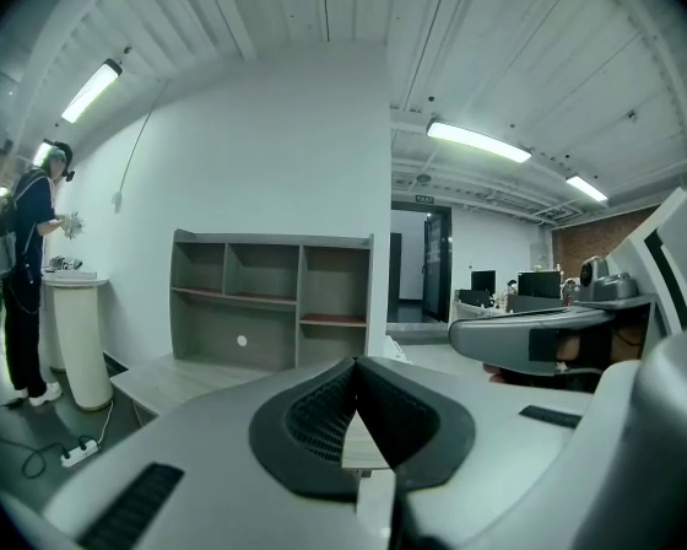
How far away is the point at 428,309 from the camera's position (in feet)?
13.287

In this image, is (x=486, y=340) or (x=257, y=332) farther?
(x=257, y=332)

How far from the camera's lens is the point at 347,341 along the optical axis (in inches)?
30.09

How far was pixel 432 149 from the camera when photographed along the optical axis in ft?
6.546

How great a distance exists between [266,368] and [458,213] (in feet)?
14.092

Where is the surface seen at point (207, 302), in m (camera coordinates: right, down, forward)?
(-0.639, 0.134, 0.764)

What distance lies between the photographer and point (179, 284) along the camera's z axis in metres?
0.691

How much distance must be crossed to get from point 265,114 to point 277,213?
1.965 ft

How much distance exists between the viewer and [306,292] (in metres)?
0.718

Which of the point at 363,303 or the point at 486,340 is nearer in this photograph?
the point at 486,340

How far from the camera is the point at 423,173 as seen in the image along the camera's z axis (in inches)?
89.13

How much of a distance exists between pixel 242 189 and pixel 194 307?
0.613 m

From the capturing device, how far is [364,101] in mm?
766

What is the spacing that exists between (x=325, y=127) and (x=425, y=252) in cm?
400.3

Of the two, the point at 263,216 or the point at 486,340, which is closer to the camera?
the point at 486,340

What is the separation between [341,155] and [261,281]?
67.7cm

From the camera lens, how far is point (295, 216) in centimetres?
76.8

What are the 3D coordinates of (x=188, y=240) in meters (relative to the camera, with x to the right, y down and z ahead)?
(-0.660, -0.144, 0.650)

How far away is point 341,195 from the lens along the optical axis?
76.8cm

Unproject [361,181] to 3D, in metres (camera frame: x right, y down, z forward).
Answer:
(0.078, -0.419, 0.768)

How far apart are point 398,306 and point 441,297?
38.01 inches

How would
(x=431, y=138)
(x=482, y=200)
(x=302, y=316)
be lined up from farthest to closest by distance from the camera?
(x=482, y=200) > (x=431, y=138) > (x=302, y=316)

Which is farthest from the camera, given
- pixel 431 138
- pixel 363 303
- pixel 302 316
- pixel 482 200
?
pixel 482 200
